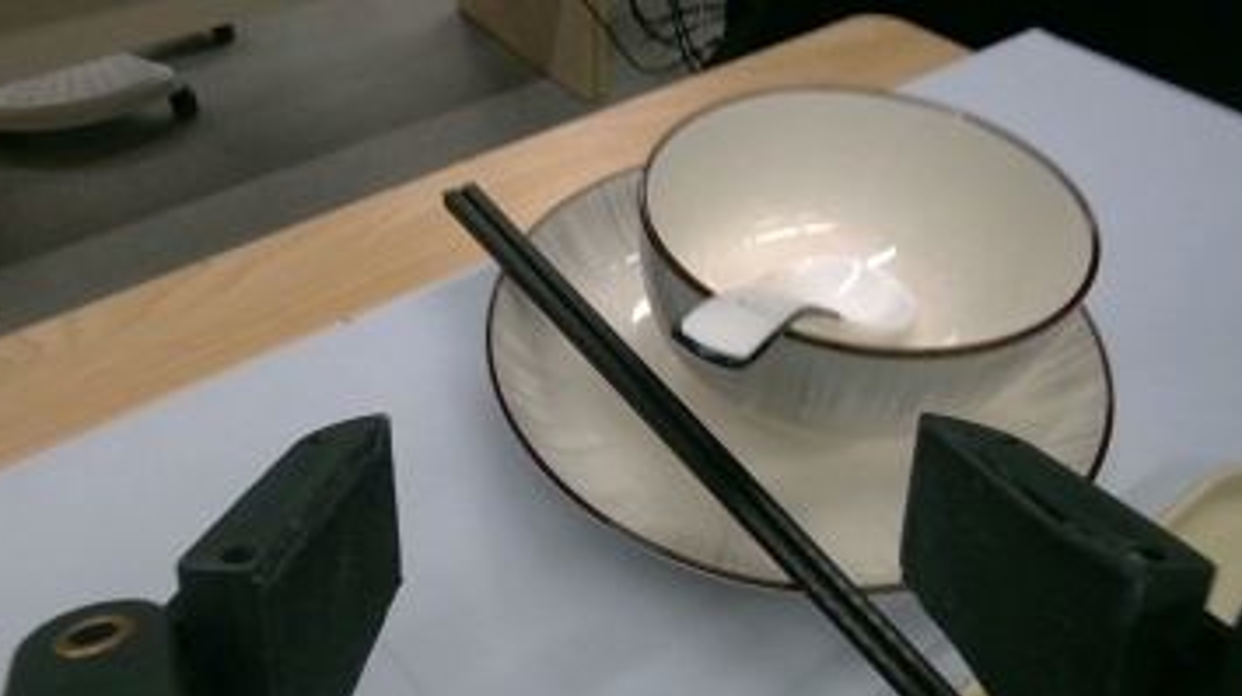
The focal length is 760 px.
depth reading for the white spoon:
23.1 cm
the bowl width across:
10.8 cm
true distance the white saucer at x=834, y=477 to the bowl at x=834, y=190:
9.2 cm
